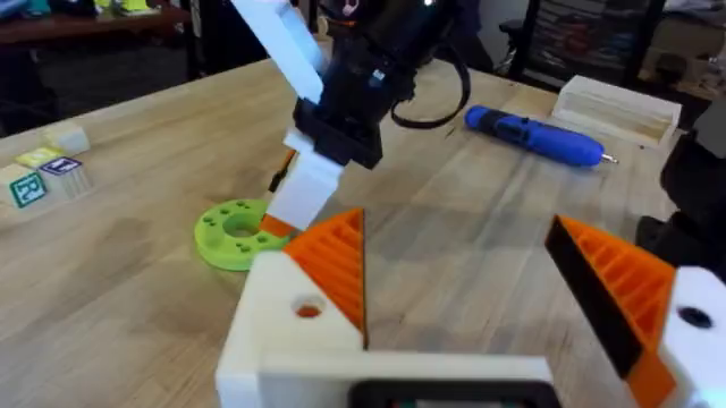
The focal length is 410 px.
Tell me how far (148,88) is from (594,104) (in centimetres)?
236.6

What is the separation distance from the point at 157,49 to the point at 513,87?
9.208ft

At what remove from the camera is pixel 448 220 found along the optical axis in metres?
0.472

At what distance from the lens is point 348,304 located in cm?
11.8

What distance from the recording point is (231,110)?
0.626 meters

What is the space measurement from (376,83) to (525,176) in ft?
1.220

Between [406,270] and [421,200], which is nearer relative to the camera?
[406,270]

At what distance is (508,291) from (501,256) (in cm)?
4.8

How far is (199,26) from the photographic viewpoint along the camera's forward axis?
2.377m

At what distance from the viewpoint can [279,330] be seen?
0.343 ft

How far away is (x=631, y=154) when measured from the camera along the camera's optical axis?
0.672 m

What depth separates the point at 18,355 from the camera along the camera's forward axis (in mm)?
288

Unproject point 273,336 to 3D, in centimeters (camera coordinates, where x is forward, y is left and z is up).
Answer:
(10.3, 2.1, -3.2)

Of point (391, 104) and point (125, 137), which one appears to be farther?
point (125, 137)

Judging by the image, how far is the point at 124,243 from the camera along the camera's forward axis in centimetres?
38.4

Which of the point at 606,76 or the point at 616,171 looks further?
the point at 606,76

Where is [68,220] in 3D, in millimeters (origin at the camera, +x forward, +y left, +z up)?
(400, 282, -12)

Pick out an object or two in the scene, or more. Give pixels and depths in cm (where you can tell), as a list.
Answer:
- blue screwdriver [533, 129]: 61.9 cm
- flat yellow-green ring disc [233, 231]
